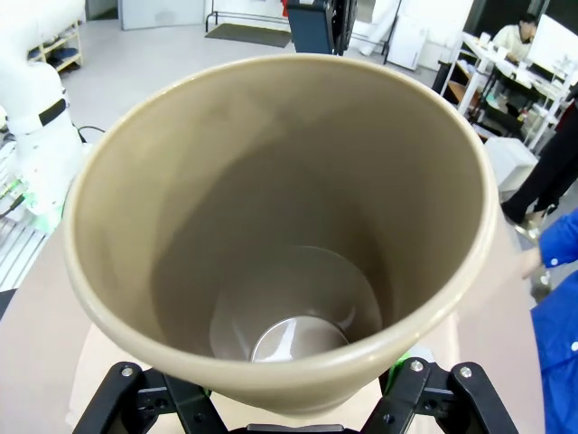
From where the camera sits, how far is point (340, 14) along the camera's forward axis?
0.204 m

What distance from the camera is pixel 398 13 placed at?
286.4 centimetres

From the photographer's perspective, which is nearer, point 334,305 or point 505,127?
point 334,305

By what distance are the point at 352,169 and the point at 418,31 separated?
3727 mm

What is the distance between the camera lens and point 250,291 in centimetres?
16.1

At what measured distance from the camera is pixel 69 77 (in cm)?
226.0

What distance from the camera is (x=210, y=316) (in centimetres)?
14.1

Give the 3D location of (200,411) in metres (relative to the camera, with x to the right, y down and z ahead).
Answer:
(-0.025, 0.051, 0.077)

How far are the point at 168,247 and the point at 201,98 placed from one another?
5.5 centimetres

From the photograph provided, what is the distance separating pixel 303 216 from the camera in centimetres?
14.6

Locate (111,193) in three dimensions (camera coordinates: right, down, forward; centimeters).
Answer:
(-5.3, -0.9, 8.6)

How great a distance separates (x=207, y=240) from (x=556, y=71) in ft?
9.450

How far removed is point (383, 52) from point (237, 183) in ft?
12.697

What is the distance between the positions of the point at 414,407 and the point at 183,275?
0.310 feet

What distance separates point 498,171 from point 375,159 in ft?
7.259

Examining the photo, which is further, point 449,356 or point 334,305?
point 449,356

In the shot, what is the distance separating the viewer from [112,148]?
0.086 m

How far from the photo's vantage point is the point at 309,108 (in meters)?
0.116

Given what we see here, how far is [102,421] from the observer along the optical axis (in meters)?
0.065

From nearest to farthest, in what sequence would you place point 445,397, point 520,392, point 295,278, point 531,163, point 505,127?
point 445,397, point 295,278, point 520,392, point 531,163, point 505,127

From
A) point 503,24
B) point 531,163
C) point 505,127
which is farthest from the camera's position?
point 503,24

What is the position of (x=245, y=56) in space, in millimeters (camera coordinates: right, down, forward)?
(-440, -1559, 2754)

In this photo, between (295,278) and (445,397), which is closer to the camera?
(445,397)
